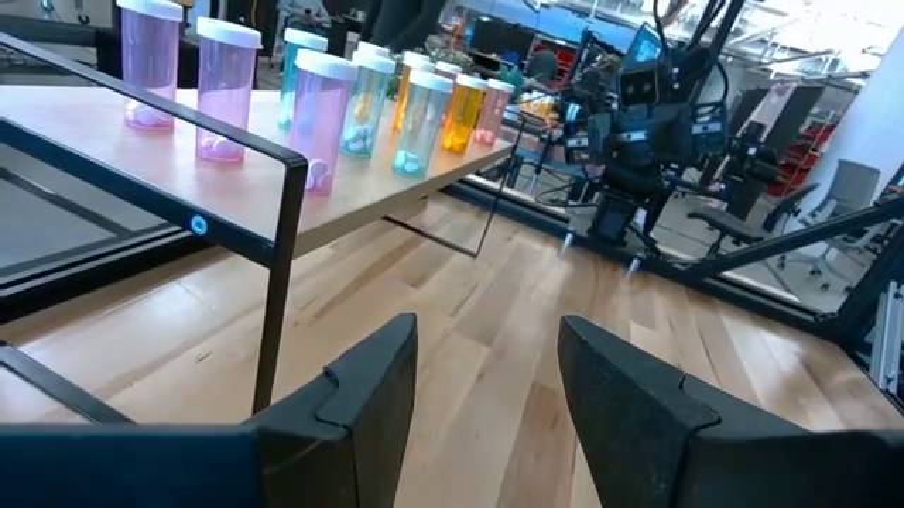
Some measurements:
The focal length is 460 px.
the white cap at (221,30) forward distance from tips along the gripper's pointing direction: 0.120 m
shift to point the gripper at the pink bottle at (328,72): left by 0.064 m, then up by 0.063 m
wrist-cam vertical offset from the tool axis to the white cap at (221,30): up by 0.081 m
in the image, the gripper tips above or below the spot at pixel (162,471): above
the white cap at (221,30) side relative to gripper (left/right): left
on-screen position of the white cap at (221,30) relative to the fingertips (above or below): above
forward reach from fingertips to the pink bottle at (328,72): 0.111 m
